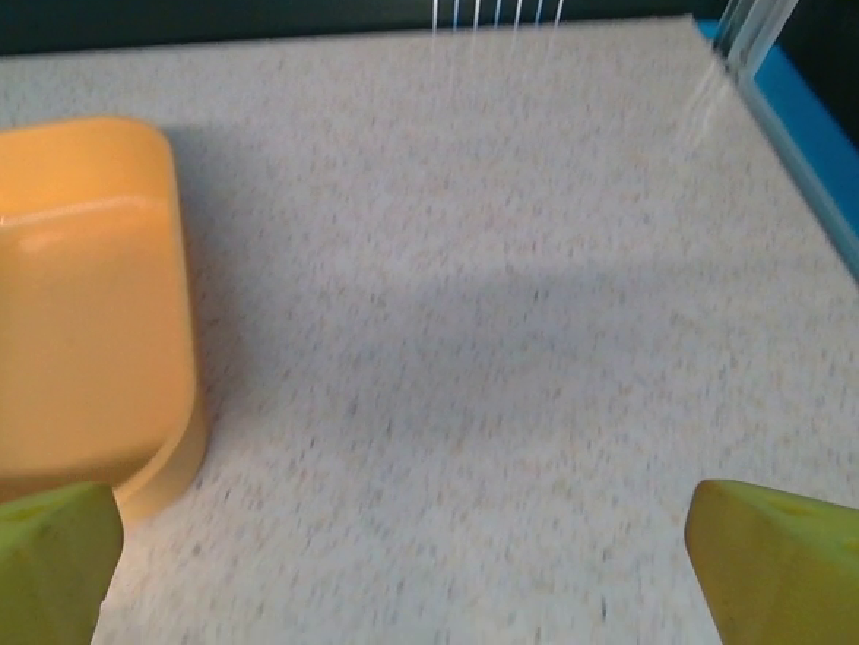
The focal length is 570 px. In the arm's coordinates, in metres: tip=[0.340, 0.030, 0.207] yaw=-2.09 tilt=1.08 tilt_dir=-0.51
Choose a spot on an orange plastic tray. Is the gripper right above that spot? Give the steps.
Orange plastic tray: pixel (62, 370)
Spot straight below the gripper: (406, 632)
Gap right in the picture ≈ -0.192 m
Gap up in the picture ≈ 0.126 m
Picture right, in the arm's axes = (cos(yaw), sin(yaw)) = (cos(-2.09), sin(-2.09)) = (-0.496, -0.868)
Picture up, in the arm's axes = (-sin(yaw), cos(yaw)) = (0.868, -0.496)
Move = gap right * picture right + gap up * picture up = -0.192 * (-0.496, -0.868) + 0.126 * (0.868, -0.496) = (0.205, 0.104) m
Target = tip + move = (0.340, 0.030) + (0.205, 0.104) = (0.545, 0.134) m
Length of the move = sqrt(0.205^2 + 0.104^2) = 0.230 m
Lined up (within 0.02 m)? 0.230 >= 0.02, so no
